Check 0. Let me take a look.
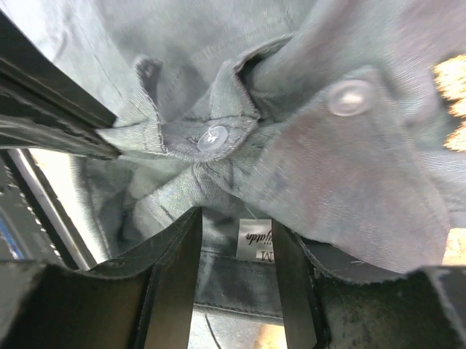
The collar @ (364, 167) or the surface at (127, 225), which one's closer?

the collar @ (364, 167)

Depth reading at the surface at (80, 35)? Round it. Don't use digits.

nineteen centimetres

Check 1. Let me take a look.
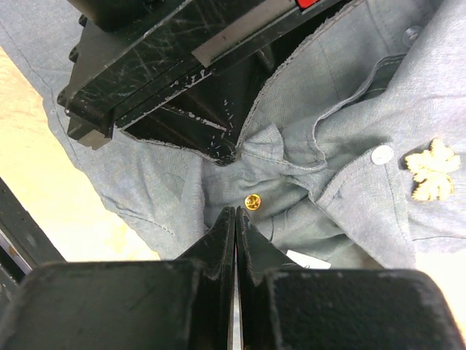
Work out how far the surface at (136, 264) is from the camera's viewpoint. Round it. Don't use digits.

three centimetres

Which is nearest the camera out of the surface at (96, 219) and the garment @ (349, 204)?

the garment @ (349, 204)

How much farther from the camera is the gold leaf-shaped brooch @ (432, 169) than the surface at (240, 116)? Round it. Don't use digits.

four centimetres

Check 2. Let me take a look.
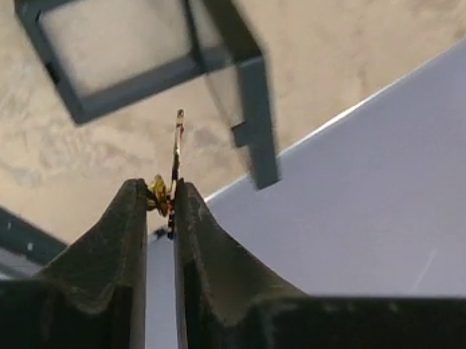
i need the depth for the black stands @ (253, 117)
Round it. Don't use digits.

seventeen centimetres

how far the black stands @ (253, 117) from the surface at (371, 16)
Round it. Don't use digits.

fourteen centimetres

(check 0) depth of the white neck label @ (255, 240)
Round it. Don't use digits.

fifteen centimetres

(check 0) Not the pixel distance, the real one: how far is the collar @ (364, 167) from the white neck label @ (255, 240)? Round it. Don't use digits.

seven centimetres

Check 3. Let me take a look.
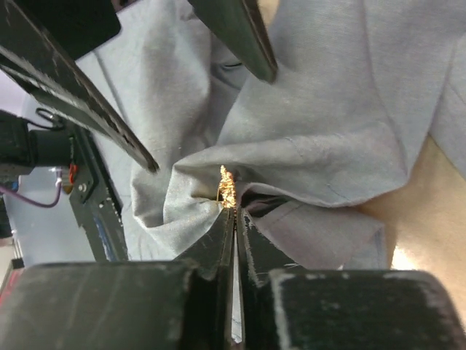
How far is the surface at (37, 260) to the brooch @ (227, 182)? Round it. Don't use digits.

seventy-five centimetres

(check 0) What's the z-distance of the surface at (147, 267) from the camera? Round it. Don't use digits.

seven centimetres

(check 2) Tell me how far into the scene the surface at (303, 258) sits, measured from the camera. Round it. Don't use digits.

thirty-six centimetres

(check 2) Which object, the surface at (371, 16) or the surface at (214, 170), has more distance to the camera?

the surface at (214, 170)

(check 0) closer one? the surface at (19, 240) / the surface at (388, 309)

the surface at (388, 309)

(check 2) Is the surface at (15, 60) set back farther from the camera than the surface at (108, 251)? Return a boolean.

true

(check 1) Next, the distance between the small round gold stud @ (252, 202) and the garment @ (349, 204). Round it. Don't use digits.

six centimetres

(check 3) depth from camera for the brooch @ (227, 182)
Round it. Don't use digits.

fifteen centimetres

